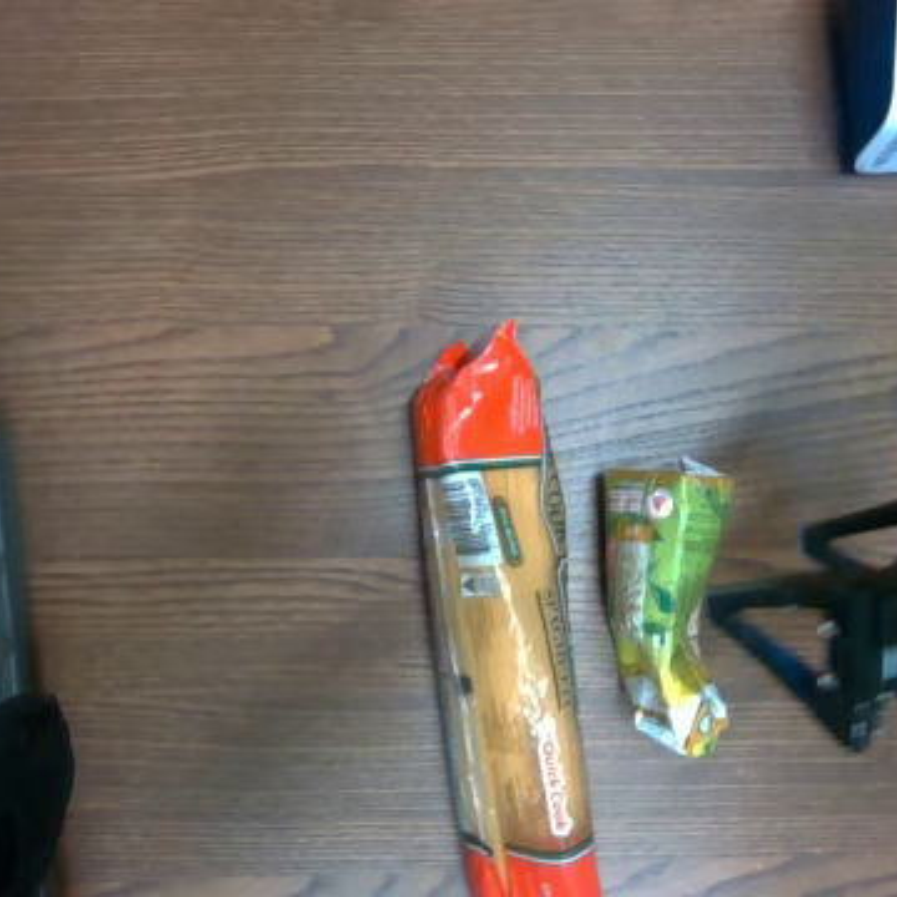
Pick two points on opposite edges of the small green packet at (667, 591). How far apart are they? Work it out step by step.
True span ≈ 13.1 cm
Edges: (667, 467), (667, 746)
Apparent span = 746 − 467 = 279 px
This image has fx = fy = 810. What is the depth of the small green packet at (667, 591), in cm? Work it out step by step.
Depth = focal length × true span ÷ apparent span = 810 × 13.1 ÷ 279 = 38.0 cm
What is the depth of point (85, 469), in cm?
41.7
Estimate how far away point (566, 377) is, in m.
0.438
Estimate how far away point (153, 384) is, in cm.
42.2
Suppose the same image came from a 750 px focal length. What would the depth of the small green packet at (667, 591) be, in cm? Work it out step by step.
Depth = focal length × true span ÷ apparent span = 750 × 13.1 ÷ 279 = 35.2 cm
